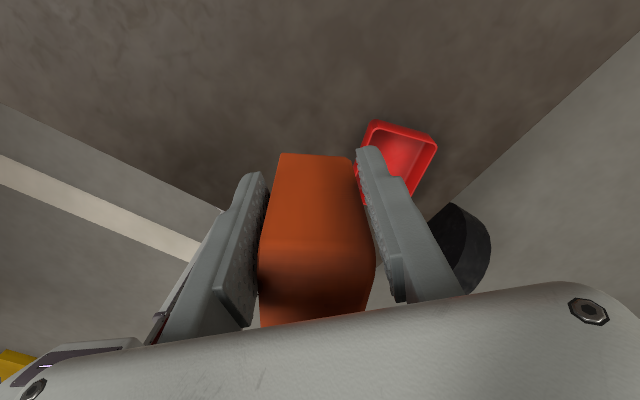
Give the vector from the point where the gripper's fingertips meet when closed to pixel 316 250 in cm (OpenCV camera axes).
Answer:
(0.3, 3.5, -5.0)

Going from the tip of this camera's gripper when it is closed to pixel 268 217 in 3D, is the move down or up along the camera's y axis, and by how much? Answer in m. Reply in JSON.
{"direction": "down", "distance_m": 0.024}

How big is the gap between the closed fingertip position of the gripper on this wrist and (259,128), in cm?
31.5

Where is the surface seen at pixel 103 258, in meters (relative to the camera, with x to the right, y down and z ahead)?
(-1.660, 0.449, 2.043)

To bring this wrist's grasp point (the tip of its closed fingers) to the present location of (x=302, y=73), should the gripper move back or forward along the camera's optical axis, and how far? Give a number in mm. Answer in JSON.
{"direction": "forward", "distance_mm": 236}

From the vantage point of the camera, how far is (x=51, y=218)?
184.4cm

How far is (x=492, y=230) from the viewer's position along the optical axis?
66.16 inches

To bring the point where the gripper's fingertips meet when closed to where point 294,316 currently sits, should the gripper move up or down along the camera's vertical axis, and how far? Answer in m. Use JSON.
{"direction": "down", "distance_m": 0.064}

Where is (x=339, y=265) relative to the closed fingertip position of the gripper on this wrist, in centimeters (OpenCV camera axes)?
(1.1, 4.0, -5.1)

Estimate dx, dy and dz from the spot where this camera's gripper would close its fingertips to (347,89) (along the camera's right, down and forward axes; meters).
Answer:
(0.044, -0.144, 0.244)

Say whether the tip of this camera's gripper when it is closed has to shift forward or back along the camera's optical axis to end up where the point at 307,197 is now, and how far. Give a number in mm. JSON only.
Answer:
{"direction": "back", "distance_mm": 24}

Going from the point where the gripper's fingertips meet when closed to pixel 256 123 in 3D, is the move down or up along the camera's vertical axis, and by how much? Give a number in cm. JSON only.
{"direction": "up", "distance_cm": 10.5}

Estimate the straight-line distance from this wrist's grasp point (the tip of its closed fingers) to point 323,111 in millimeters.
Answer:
289

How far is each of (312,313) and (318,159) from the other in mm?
84

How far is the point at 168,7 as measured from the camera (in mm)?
347

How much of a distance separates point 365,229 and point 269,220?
0.125ft

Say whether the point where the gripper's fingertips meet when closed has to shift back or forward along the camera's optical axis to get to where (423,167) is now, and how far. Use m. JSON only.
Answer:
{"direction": "forward", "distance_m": 0.263}

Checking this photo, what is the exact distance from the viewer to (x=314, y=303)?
103 mm

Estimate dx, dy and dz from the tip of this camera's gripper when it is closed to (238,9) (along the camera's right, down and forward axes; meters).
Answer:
(-0.101, -0.229, 0.198)
